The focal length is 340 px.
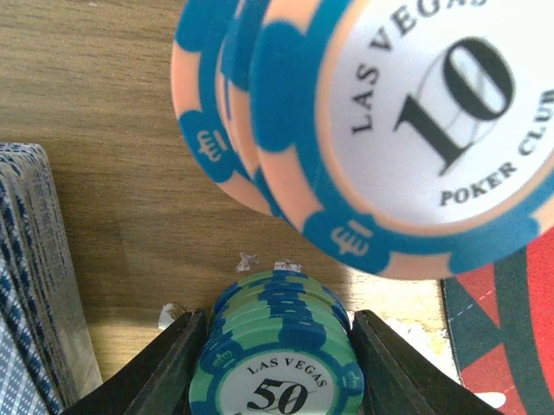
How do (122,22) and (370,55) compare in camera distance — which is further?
(122,22)

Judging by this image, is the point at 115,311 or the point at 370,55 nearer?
the point at 370,55

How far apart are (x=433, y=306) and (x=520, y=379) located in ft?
0.15

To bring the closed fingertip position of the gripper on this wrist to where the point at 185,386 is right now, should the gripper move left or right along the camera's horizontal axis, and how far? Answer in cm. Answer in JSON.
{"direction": "left", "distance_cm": 2.2}

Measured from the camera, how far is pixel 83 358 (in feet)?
0.28

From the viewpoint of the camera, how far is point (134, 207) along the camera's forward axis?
0.09m

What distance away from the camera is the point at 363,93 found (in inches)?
1.25

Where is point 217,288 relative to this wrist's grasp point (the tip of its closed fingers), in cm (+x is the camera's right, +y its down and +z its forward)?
(-1.7, -1.2, 0.1)

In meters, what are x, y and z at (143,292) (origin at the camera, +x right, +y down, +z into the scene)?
(-0.037, 0.023, 0.095)

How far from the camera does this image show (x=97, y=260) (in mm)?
90

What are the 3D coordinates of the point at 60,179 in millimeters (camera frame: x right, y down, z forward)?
(-52, -8, 82)

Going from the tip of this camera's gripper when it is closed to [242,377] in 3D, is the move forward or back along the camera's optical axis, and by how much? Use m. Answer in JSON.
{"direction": "back", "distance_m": 0.021}

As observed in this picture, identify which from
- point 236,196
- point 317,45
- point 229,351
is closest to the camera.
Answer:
point 317,45

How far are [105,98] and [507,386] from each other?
15.4 cm

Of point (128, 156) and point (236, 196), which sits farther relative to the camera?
point (128, 156)

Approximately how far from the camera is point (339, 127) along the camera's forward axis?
32mm

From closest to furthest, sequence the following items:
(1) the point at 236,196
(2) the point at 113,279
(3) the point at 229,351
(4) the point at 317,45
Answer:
1. (4) the point at 317,45
2. (1) the point at 236,196
3. (3) the point at 229,351
4. (2) the point at 113,279

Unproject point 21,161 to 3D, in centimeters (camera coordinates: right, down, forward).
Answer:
(-5.0, -1.0, 6.6)

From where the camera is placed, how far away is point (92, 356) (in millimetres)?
89

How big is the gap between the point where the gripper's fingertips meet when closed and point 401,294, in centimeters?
3.9

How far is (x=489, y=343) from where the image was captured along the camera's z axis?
10.9 centimetres

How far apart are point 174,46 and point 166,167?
0.141 feet

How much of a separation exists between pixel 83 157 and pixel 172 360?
0.05 metres

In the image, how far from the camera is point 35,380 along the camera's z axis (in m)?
0.07

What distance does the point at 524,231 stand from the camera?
3.9 cm

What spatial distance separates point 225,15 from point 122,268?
7.3 centimetres

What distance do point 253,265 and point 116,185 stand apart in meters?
0.04
